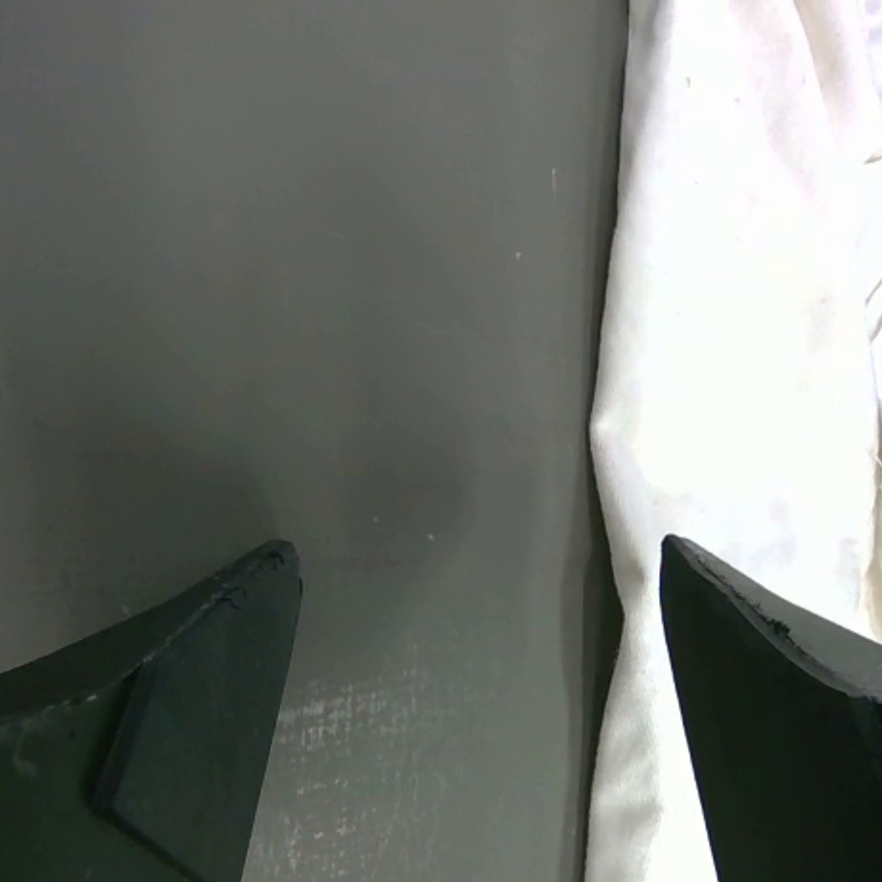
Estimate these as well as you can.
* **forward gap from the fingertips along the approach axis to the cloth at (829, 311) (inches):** 3.6
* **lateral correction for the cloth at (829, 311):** right
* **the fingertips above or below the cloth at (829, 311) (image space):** below
